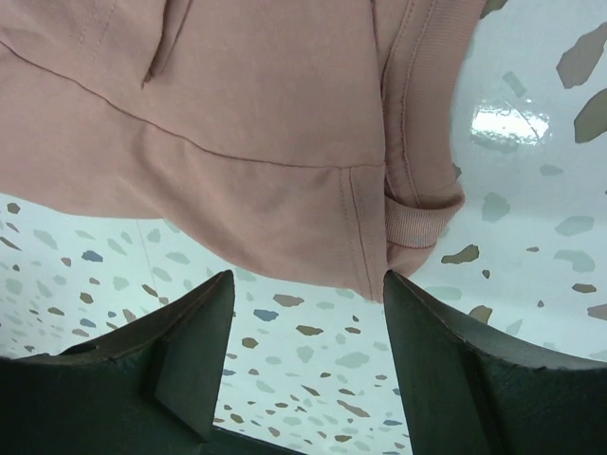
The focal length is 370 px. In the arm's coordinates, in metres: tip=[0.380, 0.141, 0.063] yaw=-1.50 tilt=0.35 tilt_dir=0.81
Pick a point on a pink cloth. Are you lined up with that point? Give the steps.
Pink cloth: pixel (237, 123)
Spot straight below the gripper: (324, 233)
Offset right in the image ~ -0.041 m
Offset up in the image ~ 0.046 m
Image right, in the arm's axes = (cos(yaw), sin(yaw)) = (cos(-1.50), sin(-1.50)) = (0.071, -0.997)
Image up, in the arm's axes = (-sin(yaw), cos(yaw)) = (0.997, 0.071)
Move = offset right * image right + offset up * image up = -0.041 * (0.071, -0.997) + 0.046 * (0.997, 0.071) = (0.043, 0.044) m
Goal = tip + move = (0.380, 0.141) + (0.043, 0.044) = (0.423, 0.185) m
Distance to move = sqrt(0.043**2 + 0.044**2) = 0.062 m
Lined up (within 0.02 m)? 0.062 >= 0.02, so no
